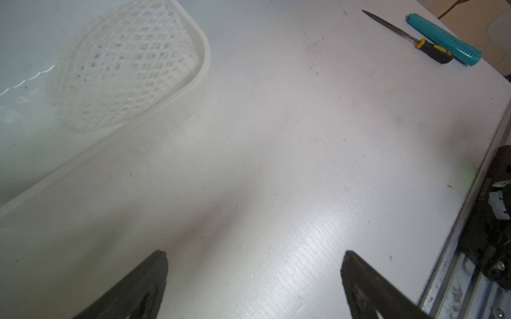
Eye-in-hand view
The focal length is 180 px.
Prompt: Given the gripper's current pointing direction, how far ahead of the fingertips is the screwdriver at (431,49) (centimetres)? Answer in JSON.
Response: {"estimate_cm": 29.4}

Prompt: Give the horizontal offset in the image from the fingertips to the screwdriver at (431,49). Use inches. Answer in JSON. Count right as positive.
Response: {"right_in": 12.1}

